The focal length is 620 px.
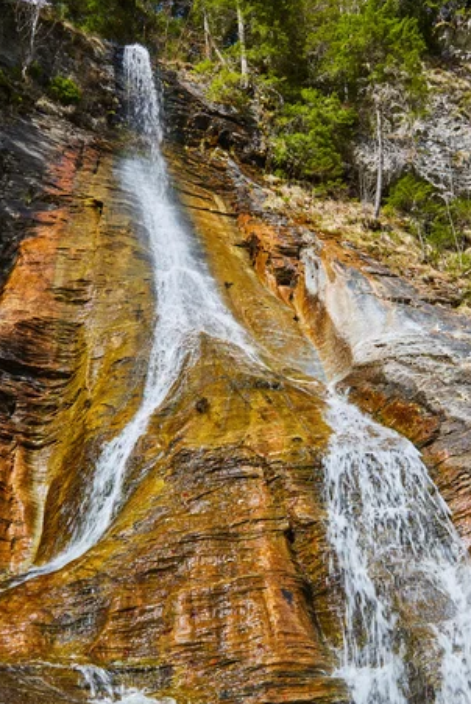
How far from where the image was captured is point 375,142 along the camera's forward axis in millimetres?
26556

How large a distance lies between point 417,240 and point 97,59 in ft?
44.7

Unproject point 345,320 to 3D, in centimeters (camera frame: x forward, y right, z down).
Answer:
(1406, 249, -71)

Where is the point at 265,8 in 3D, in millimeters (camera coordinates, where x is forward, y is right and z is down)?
(27929, 1321, -14862)

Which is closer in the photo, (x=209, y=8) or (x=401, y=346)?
(x=401, y=346)

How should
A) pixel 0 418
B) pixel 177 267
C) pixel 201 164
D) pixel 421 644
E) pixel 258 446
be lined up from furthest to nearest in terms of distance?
pixel 201 164
pixel 177 267
pixel 0 418
pixel 258 446
pixel 421 644

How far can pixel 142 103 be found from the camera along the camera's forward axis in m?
23.6

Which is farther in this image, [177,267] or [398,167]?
[398,167]

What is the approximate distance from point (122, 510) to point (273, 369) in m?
4.79

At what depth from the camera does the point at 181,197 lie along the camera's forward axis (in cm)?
2006

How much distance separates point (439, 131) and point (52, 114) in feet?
56.2

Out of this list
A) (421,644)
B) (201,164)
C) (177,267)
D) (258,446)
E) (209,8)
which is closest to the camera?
(421,644)

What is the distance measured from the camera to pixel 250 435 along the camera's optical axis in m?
8.88

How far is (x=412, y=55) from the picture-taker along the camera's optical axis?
87.1 feet

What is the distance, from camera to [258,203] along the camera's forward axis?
2042 cm

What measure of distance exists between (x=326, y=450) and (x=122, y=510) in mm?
2980

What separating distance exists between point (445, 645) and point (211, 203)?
16198 mm

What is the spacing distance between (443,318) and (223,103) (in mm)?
15874

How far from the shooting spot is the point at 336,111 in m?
26.1

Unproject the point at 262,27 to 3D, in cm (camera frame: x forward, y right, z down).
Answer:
(2760, 117, -1391)

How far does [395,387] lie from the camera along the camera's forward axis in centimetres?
1097

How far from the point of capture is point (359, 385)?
1194 centimetres
